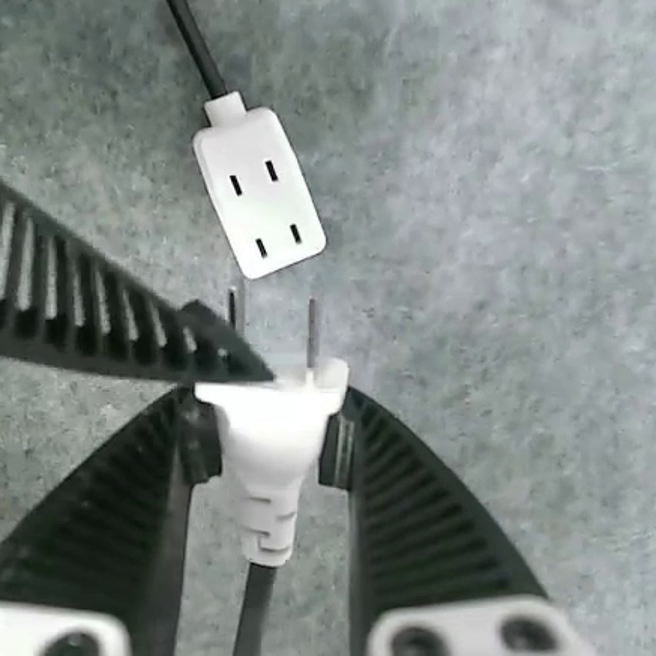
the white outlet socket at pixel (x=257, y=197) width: 0.030 m
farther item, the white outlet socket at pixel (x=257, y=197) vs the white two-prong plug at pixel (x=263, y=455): The white outlet socket
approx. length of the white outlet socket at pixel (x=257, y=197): 0.057 m
